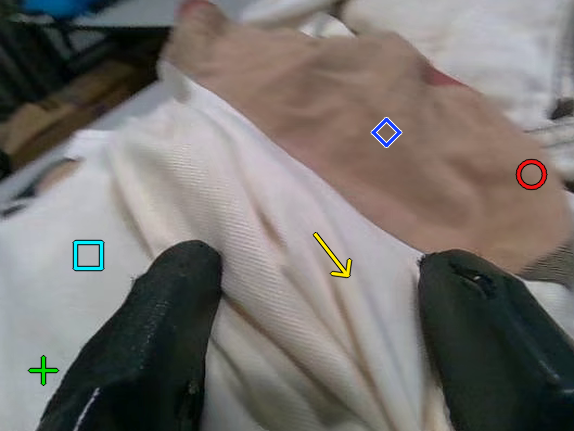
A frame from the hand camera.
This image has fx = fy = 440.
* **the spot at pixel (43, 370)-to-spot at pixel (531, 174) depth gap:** 3.3 centimeters
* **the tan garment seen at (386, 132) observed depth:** 13.9 centimeters
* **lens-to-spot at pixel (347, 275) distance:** 9.2 centimeters
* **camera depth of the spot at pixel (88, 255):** 11.9 centimeters
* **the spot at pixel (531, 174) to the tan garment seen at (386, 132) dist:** 4.4 centimeters
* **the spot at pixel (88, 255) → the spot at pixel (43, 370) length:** 3.2 centimeters
